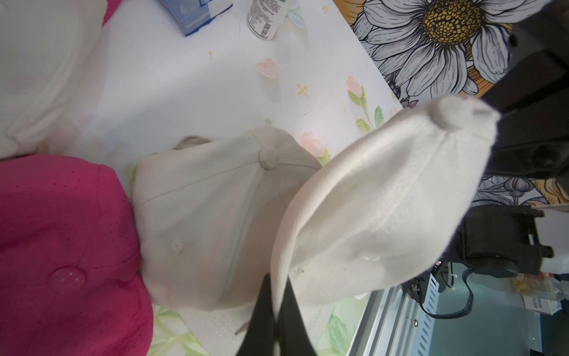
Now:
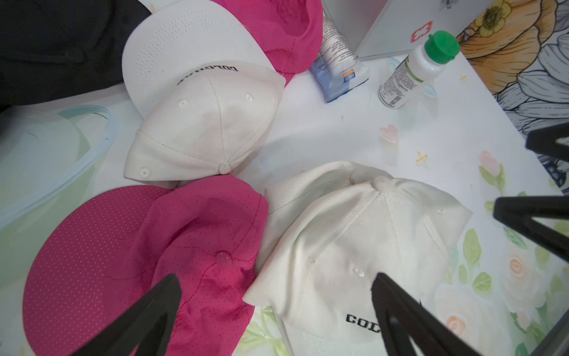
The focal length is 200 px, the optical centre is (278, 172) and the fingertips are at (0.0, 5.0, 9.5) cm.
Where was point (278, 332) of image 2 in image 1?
[183, 326]
